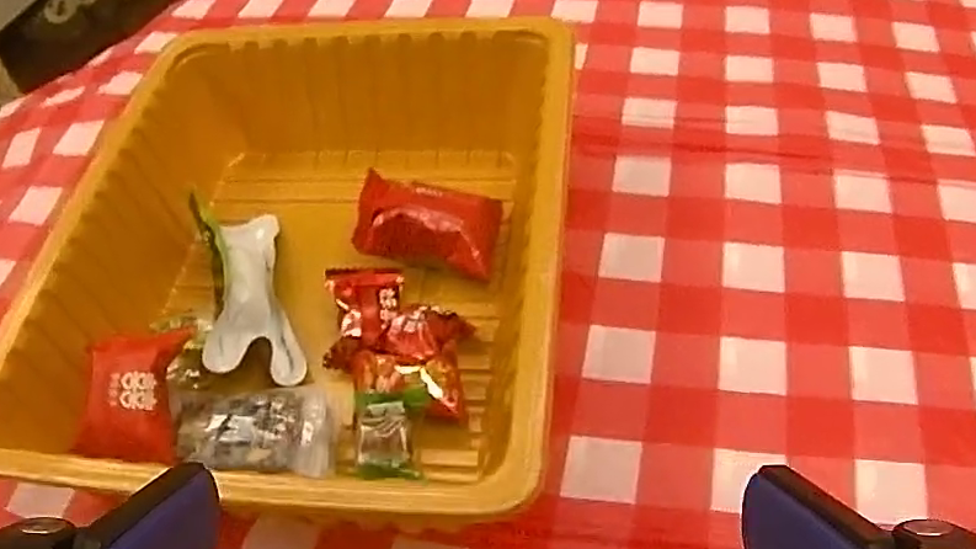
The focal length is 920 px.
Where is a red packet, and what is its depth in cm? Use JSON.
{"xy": [419, 223], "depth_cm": 40.4}
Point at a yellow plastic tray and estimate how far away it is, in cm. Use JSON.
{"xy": [275, 118], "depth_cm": 48.8}
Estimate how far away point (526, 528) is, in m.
0.326
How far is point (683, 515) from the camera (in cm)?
32.2
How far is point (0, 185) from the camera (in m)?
0.533
